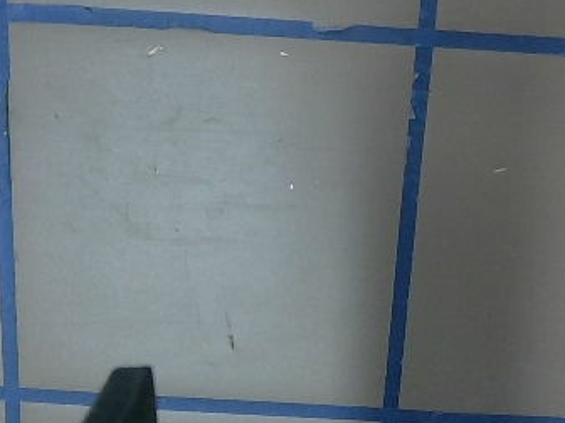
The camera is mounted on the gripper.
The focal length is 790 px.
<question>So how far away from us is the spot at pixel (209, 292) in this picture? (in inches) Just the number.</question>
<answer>18.9</answer>
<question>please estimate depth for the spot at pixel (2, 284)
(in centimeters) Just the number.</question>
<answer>48.6</answer>
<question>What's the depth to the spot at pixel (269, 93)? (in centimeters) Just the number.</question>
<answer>44.4</answer>
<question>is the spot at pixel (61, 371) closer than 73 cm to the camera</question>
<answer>Yes.</answer>
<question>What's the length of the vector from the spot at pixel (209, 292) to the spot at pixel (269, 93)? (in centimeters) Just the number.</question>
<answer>12.7</answer>
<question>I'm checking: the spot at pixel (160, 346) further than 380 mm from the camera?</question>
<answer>Yes.</answer>
